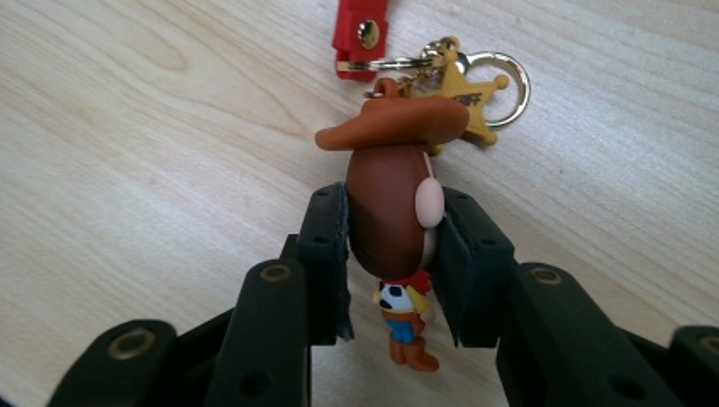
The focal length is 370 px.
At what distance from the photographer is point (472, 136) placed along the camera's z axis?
0.113m

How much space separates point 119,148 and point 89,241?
1.36 inches

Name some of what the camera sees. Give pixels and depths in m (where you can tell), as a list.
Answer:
- cowboy figure keychain (390,211): 0.087 m
- gold star badge (458,94)
- metal ring (524,87)

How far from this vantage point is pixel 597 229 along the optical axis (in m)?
0.109

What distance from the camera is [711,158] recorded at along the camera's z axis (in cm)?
10.6

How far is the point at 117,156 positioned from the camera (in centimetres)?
12.7

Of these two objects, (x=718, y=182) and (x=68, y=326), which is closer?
(x=718, y=182)

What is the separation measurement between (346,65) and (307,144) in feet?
0.091

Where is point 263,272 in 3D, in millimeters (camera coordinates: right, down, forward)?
(-19, 14, 73)

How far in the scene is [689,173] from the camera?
0.350 feet

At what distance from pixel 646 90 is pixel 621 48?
15 millimetres

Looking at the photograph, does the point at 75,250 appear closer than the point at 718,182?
No

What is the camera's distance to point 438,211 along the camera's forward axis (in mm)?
84

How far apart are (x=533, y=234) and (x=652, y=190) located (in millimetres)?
36

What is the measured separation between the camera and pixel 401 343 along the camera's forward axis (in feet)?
0.290

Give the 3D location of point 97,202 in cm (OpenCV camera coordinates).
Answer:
(-9.2, 0.0, 12.8)

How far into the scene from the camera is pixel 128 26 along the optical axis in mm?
128

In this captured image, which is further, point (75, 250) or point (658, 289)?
point (75, 250)
